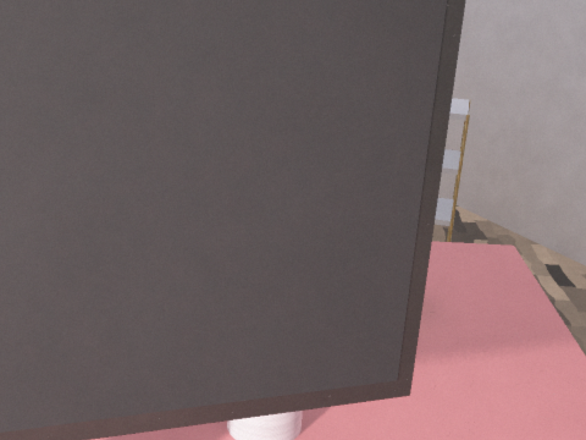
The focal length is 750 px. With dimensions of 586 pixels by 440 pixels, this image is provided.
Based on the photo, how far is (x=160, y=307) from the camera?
13.06 inches

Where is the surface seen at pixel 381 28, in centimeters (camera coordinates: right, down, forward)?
(3.6, -7.9, 31.4)

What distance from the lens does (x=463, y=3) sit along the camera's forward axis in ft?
1.052

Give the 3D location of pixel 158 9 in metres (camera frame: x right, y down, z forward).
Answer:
(-0.051, -0.079, 0.284)

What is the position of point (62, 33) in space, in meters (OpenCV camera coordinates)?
(-0.085, -0.069, 0.277)

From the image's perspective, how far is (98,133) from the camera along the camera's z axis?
295 mm

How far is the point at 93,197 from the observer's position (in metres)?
0.304

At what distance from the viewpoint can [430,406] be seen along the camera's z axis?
633 millimetres

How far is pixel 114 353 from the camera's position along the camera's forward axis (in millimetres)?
334

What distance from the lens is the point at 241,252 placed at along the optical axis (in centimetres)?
33.3

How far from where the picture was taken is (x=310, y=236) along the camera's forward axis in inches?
13.41

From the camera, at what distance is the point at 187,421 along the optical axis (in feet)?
1.180
